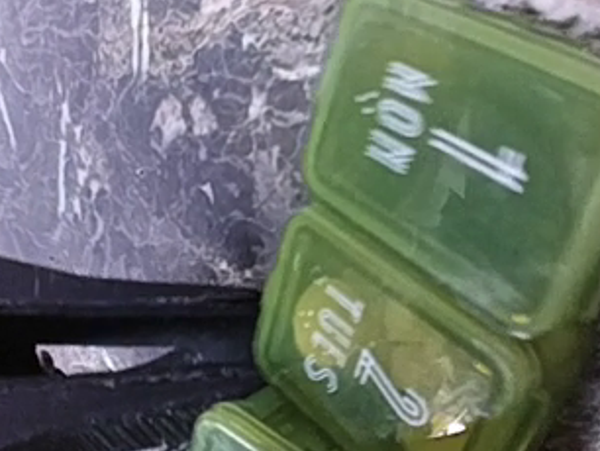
Q1. From the camera's viewpoint, is the point at (191,67) closer in than the point at (471,48)?
A1. nope

Q2. From the camera's viewpoint, is the point at (351,324) closer in than the point at (73,100)?
A2. yep

Q3. From the camera's viewpoint, is the point at (59,163) closer in than the point at (565,299)?
A3. nope

Q4. what is distance of the point at (51,195) to the camera
A4. about 22.0 cm

